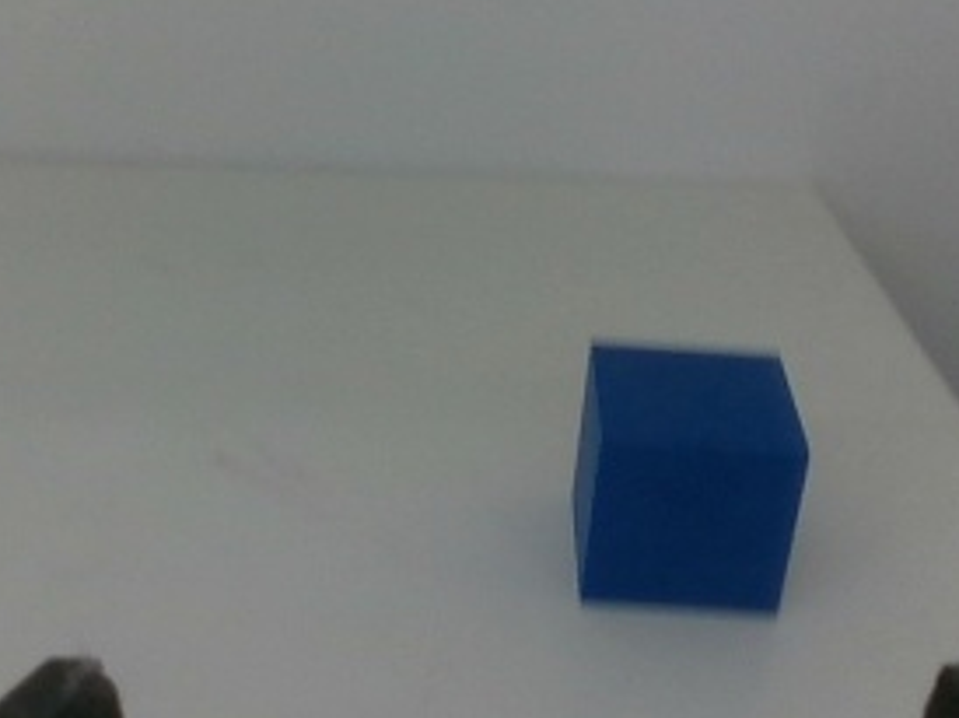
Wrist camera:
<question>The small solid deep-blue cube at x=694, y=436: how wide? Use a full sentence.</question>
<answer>The width of the small solid deep-blue cube at x=694, y=436 is 5.2 cm.</answer>
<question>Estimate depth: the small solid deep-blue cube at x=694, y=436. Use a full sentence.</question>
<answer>In camera coordinates, the small solid deep-blue cube at x=694, y=436 has a depth of 37.2 cm.</answer>
